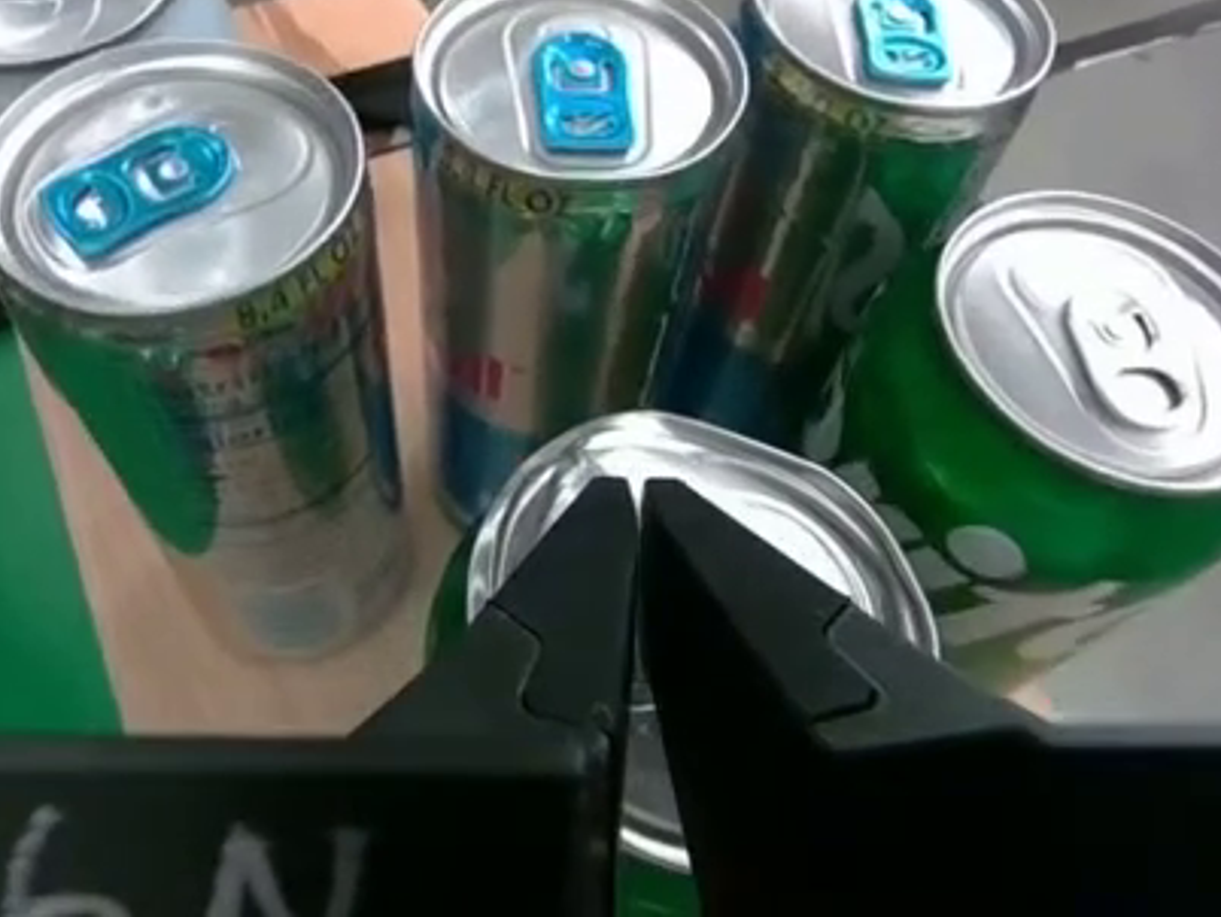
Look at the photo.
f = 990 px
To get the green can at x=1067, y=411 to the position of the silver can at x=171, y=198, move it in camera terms 121 mm left, 28 mm up and 4 mm back.
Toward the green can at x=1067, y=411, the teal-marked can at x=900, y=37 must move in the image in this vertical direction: down.
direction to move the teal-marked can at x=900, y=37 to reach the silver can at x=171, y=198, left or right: left
